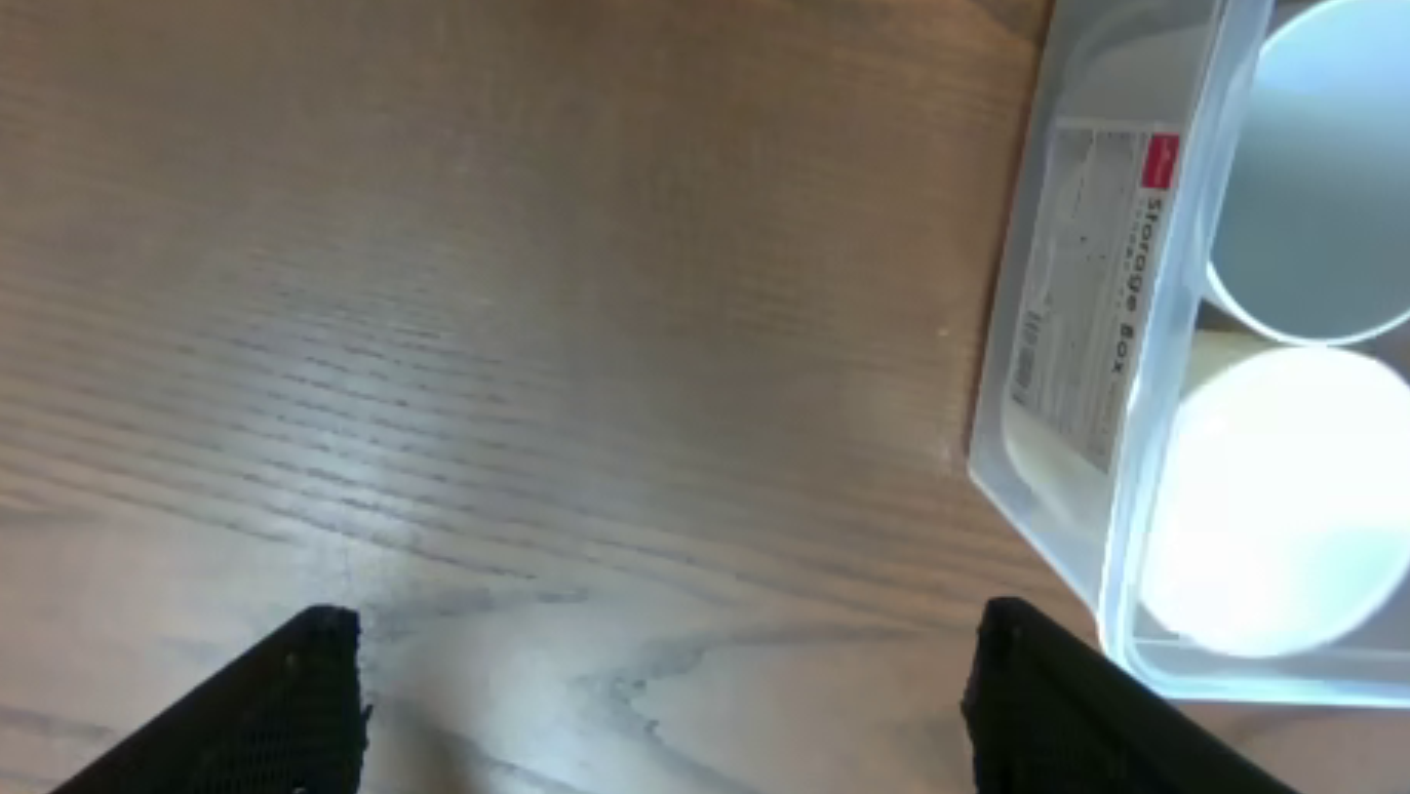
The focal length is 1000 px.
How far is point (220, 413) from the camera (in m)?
0.280
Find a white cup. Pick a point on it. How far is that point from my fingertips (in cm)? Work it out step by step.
Where the fingertips would meet: pixel (636, 654), depth ≈ 9.5 cm
White cup: pixel (1297, 497), depth ≈ 22.7 cm
Ahead = object depth − fingertip depth = 22.7 − 9.5 = 13.2 cm
Right of the fingertips ≈ 15.0 cm
Down from the fingertips ≈ 1.1 cm
Straight-line distance = √(ahead² + right² + down²) = √(13.2² + 15.0² + 1.1²) = 20.0 cm
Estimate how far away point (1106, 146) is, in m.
0.244
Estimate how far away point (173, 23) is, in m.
0.258
